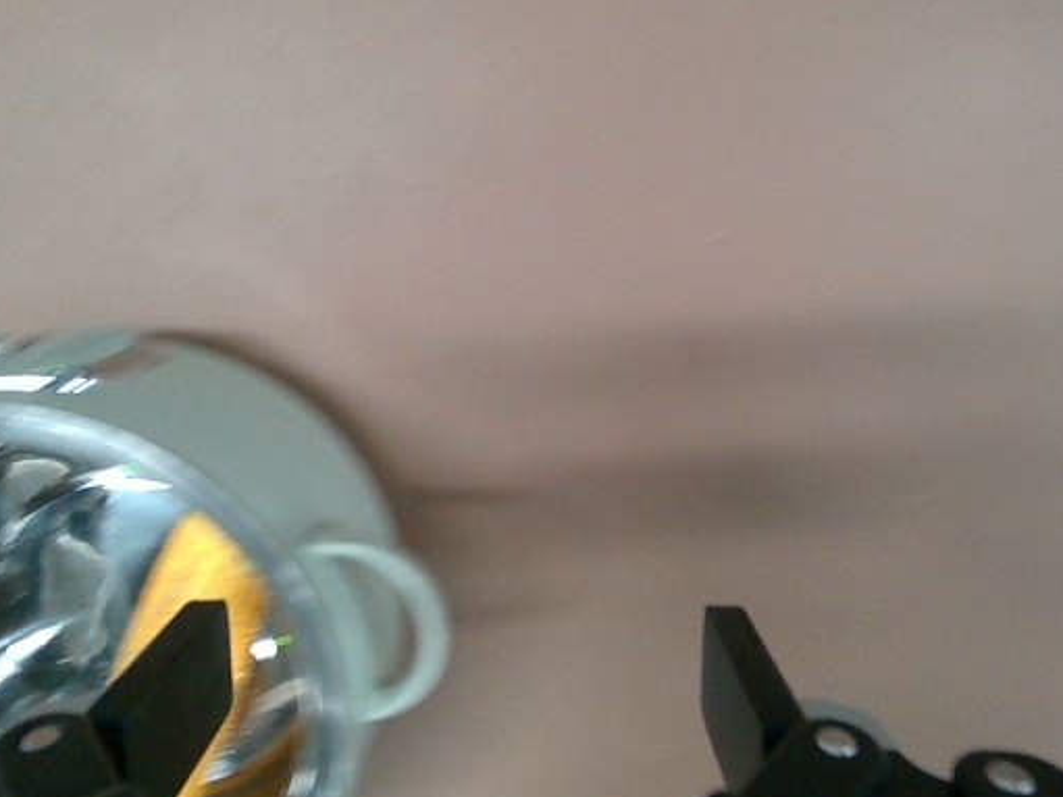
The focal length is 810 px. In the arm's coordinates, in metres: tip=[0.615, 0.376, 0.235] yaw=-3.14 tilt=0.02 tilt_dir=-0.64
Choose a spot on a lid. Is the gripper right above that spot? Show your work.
Lid: pixel (34, 542)
Going straight down, the gripper lands at: (507, 402)
Gap right in the picture ≈ -0.217 m
Gap up in the picture ≈ -0.055 m
Picture right, in the arm's axes = (cos(yaw), sin(yaw)) = (cos(-3.14), sin(-3.14)) = (-1.000, -0.002)
Picture up, in the arm's axes = (-sin(yaw), cos(yaw)) = (0.002, -1.000)
Move = gap right · picture right + gap up · picture up = -0.217 · (-1.000, -0.002) + (-0.055) · (0.002, -1.000) = (0.217, 0.055) m
Goal = tip + move = (0.615, 0.376) + (0.217, 0.055) = (0.832, 0.431) m
Distance to move = √(0.217² + 0.055²) = 0.224 m
Lined up (within 0.02 m)? 0.224 ≥ 0.02, so no
